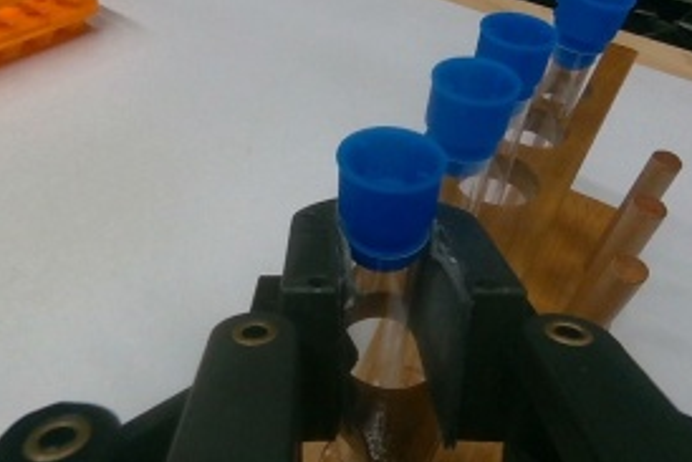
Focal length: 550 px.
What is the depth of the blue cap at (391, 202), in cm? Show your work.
True size ≈ 2.1 cm
Opposite edges: (391, 127), (391, 268)
Size in pixels = 268 - 127 = 141 px
Depth = focal length * true size / size in pixels = 550 * 2.1 / 141 = 8.2 cm
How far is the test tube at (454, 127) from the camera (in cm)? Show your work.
True size ≈ 1.2 cm
Opposite edges: (427, 118), (499, 142)
Size in pixels = sqrt((499 - 427)^2 + (142 - 118)^2) = 76 px
Depth = focal length * true size / size in pixels = 550 * 1.2 / 76 = 8.7 cm
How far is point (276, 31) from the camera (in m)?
0.380
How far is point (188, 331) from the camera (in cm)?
20.5
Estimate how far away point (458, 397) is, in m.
0.079
